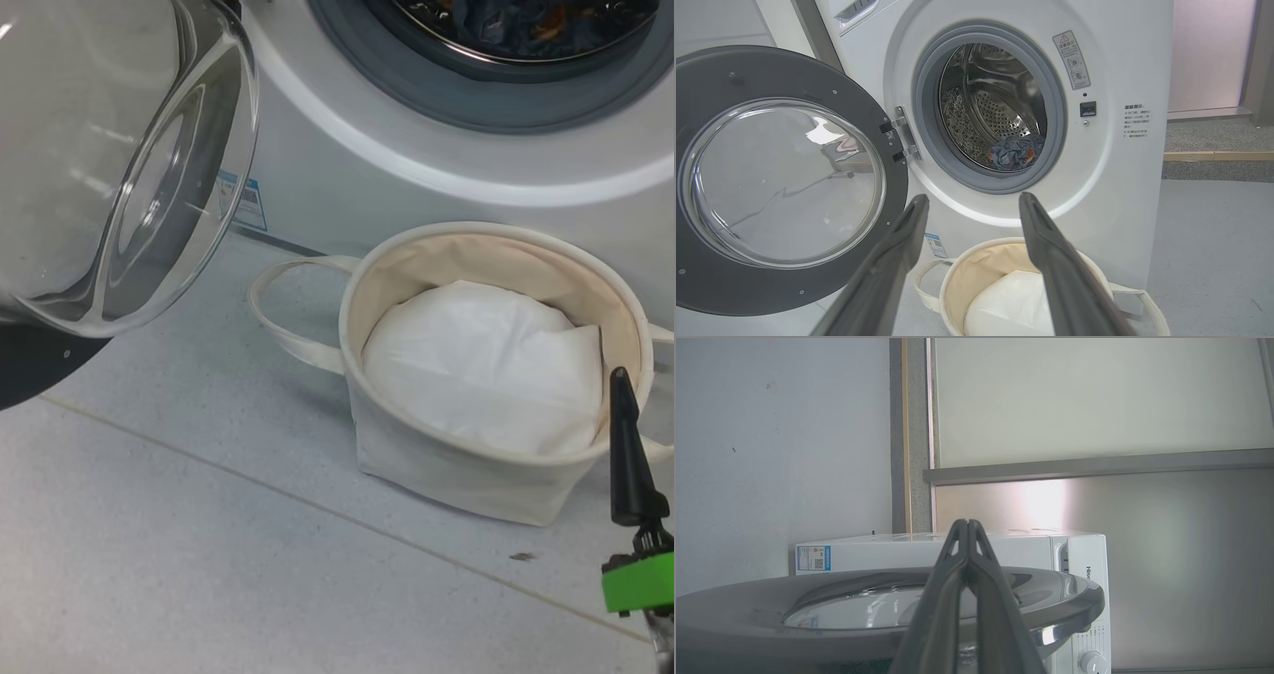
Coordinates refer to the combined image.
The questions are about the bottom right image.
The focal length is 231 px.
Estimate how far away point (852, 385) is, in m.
1.03
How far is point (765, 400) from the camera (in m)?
0.61
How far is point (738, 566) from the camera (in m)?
0.51
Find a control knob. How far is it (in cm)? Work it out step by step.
Location: (1093, 661)
Opposite edges: (1078, 661), (1107, 661)
Span in the image = 1107 − 1078 = 29 px
Actual span ≈ 5.7 cm
Depth = focal length × actual span ÷ span in the image = 231 × 5.7 ÷ 29 = 45.4 cm
